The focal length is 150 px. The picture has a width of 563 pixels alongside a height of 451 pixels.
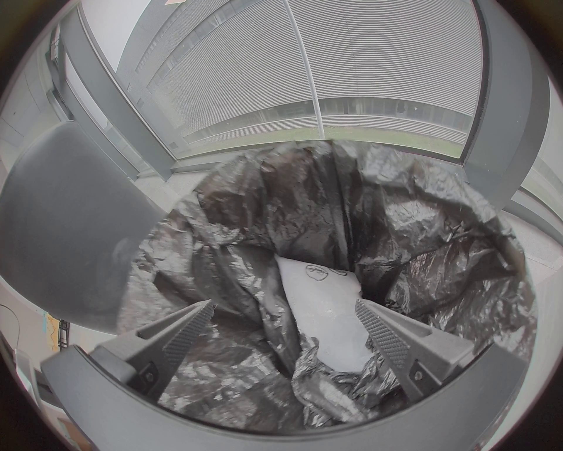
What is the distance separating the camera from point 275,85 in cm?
32.9

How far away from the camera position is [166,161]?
82.8cm

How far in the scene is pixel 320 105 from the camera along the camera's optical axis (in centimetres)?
33.7

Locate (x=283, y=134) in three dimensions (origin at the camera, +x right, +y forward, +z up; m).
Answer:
(0.008, 0.467, 0.308)

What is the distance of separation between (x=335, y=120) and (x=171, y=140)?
90.9 centimetres

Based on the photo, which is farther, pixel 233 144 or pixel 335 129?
pixel 233 144

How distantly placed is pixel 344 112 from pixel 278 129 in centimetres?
22.0

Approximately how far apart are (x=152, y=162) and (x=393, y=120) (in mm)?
1224

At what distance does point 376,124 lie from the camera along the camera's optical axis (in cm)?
31.1

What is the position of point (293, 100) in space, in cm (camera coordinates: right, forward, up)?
(3.5, 35.0, 35.1)

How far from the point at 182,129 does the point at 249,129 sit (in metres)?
0.426

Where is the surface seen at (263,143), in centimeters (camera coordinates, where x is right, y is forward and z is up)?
(-6.9, 52.8, 31.1)

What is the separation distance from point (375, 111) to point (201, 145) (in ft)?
2.515

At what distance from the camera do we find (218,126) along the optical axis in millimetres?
532

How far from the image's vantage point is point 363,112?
0.301 metres

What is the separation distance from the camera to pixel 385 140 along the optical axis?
332mm

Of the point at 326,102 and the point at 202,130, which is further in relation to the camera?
the point at 202,130

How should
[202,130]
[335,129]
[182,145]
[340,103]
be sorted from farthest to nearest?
[182,145] → [202,130] → [335,129] → [340,103]

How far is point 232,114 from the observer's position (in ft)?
1.514

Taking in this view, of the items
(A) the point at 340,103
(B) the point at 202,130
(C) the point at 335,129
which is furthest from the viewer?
(B) the point at 202,130

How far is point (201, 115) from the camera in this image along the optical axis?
504 mm

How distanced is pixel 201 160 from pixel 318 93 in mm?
631

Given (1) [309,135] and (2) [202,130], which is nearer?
(1) [309,135]
